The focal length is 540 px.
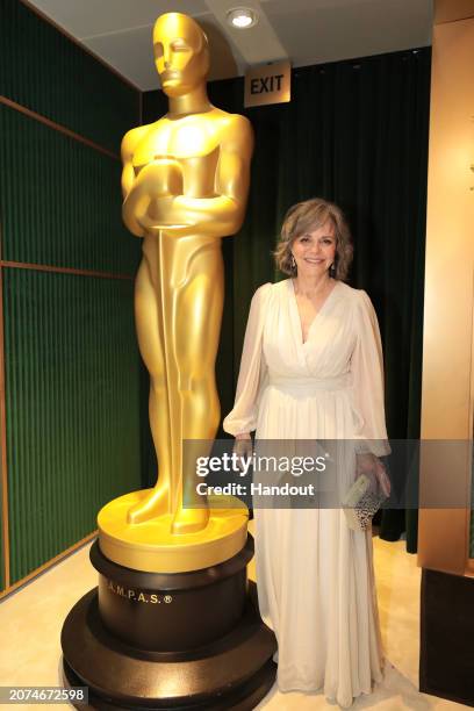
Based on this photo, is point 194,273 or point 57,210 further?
point 57,210

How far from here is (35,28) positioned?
246cm

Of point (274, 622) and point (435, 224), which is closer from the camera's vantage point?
point (274, 622)

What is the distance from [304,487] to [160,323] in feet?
2.53

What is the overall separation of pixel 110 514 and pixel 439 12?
2513 millimetres

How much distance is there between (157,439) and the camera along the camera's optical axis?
2.07m

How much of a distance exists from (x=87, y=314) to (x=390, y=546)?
2055 mm

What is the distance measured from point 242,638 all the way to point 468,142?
2263 millimetres

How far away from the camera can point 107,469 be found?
3.09m

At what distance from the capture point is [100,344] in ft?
9.87

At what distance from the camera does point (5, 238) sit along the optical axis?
2.34 meters

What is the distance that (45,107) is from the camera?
8.35 feet

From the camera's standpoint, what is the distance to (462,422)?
2555 mm

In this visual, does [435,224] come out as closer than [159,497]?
No

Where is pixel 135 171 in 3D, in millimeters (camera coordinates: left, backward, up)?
(367, -1962, 666)

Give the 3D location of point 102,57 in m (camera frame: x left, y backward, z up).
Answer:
(0.72, -2.90, 1.59)

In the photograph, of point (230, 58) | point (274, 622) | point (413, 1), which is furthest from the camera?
point (230, 58)

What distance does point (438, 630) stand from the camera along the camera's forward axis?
7.07 feet

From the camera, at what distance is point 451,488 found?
2.60 metres

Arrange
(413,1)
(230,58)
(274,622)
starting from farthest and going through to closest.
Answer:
(230,58) > (413,1) > (274,622)

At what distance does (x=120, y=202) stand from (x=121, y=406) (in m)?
1.18

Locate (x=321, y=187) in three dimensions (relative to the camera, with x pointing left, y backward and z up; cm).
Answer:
(-46, -297, 92)

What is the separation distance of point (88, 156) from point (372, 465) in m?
2.18
